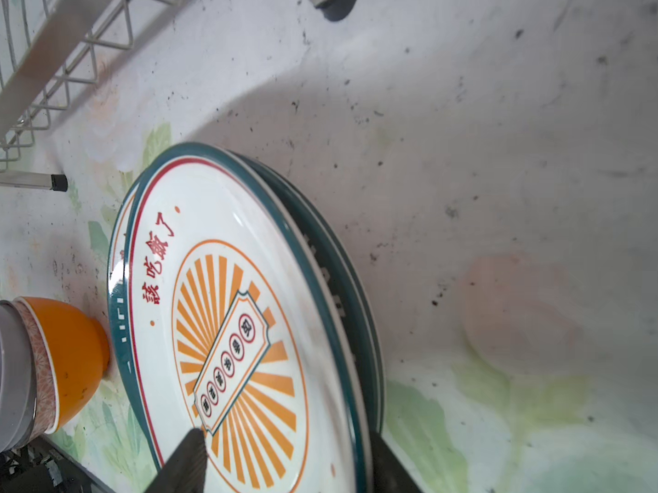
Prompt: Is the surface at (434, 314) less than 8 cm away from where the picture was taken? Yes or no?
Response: no

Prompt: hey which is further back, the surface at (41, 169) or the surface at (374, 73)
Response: The surface at (41, 169), I'd say.

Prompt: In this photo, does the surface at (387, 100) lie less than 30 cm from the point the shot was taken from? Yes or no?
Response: yes

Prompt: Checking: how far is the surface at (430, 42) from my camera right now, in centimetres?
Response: Estimated at 12.5 cm.

